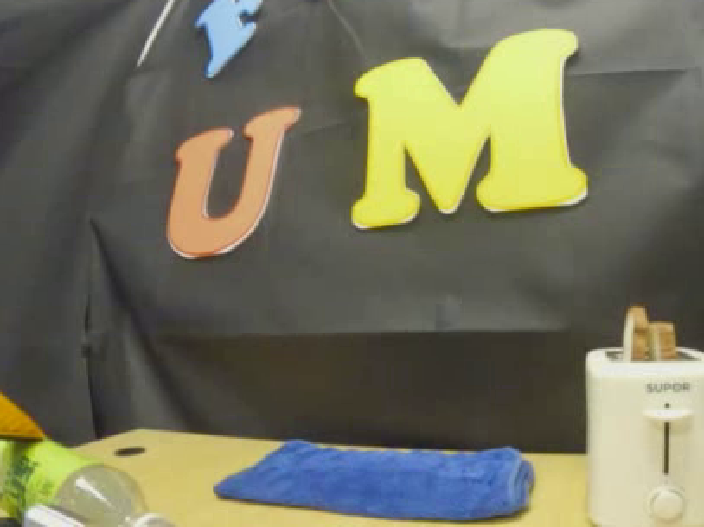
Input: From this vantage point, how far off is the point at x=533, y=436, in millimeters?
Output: 640mm
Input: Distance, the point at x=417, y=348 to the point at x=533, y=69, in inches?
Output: 18.7in
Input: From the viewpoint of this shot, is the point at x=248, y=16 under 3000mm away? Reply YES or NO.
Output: YES
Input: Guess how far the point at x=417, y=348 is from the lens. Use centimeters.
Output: 74.2cm
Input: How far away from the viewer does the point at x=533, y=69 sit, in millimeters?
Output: 716mm
